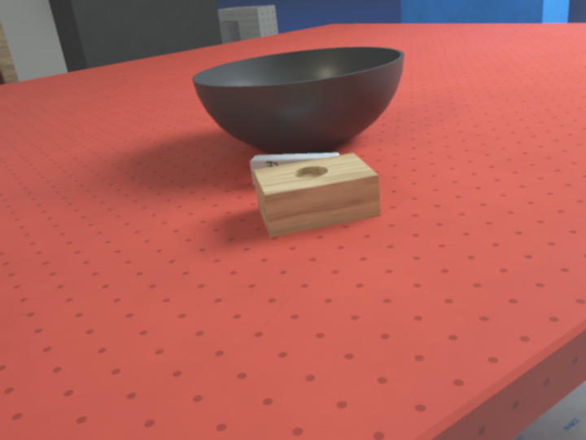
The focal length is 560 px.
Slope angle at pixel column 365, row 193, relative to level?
90 degrees
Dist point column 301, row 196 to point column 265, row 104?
11 cm
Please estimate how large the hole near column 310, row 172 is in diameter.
2 cm
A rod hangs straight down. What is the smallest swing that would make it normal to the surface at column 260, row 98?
82 degrees
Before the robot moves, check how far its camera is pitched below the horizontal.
23 degrees
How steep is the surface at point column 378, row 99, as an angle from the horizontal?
68 degrees
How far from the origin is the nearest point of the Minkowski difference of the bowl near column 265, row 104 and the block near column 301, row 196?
6 cm
